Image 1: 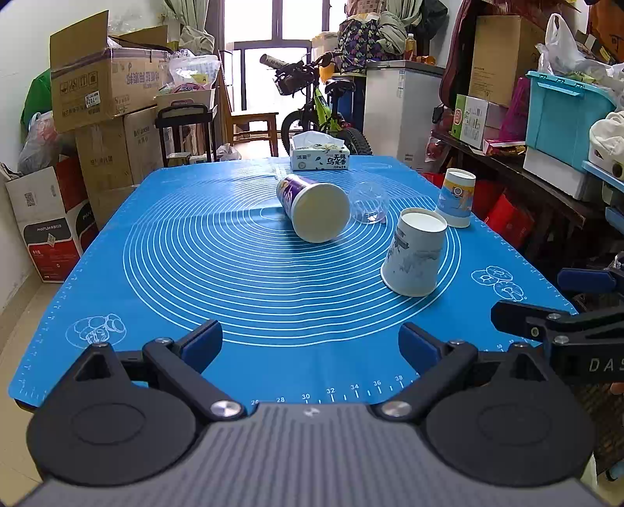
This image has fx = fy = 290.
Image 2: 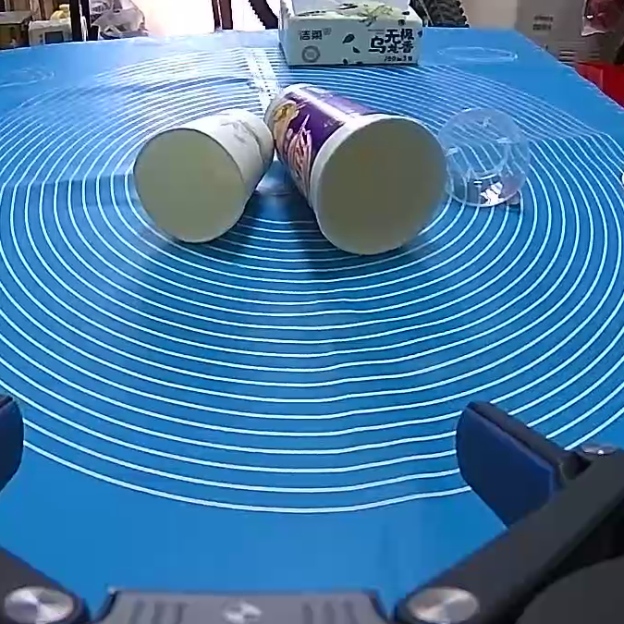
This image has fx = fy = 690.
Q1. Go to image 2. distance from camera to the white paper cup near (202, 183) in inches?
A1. 15.3

